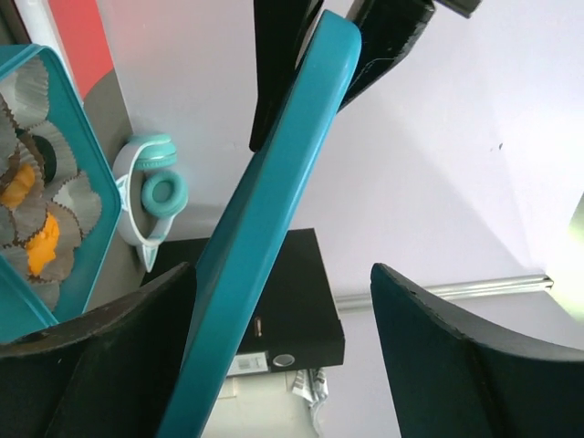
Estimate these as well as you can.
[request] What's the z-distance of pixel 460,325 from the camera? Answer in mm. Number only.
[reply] 84
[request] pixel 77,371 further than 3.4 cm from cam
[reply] yes
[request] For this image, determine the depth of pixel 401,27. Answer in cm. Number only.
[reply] 12.5
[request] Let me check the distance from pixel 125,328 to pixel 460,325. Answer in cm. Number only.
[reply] 7.9
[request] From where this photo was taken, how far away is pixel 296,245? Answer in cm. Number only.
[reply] 67.5
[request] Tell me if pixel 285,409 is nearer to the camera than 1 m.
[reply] yes
